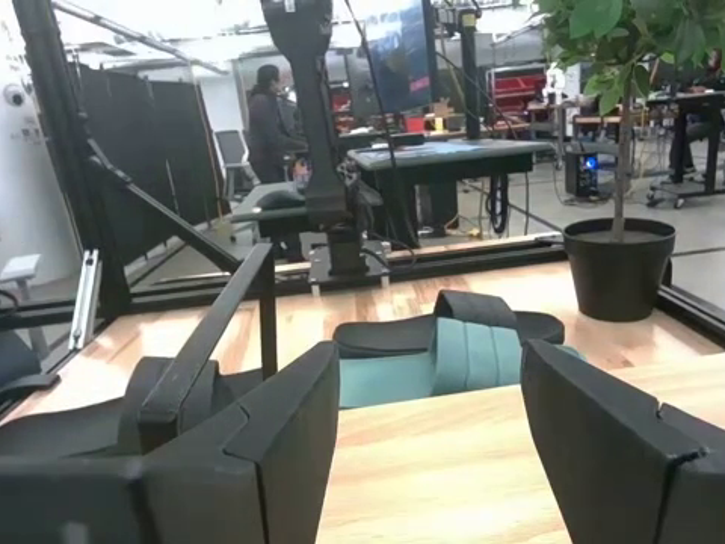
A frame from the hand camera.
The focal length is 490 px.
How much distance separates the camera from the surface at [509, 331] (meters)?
0.420 m.
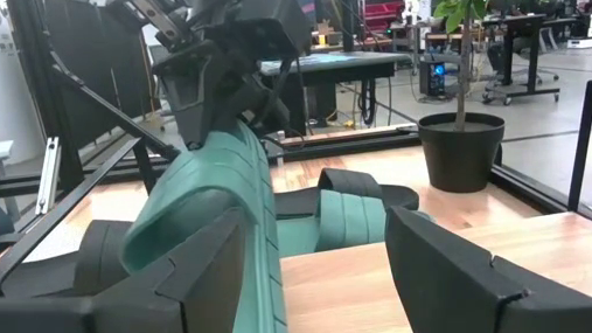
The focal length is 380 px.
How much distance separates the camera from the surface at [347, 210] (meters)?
0.406 m.
